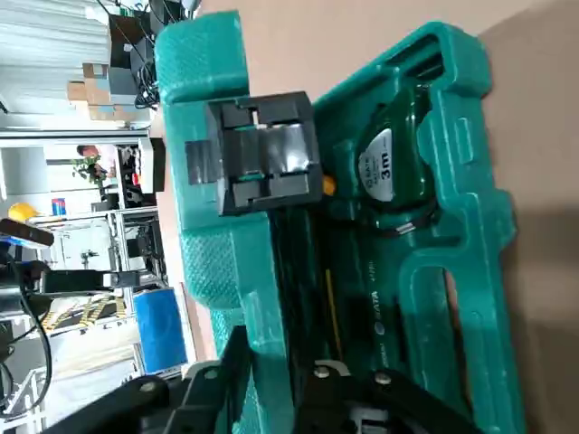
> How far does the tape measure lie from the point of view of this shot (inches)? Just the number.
8.2
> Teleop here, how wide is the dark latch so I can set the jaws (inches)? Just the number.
2.0
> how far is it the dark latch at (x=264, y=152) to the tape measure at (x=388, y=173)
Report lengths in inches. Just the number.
4.0
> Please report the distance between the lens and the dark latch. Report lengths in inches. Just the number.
5.2
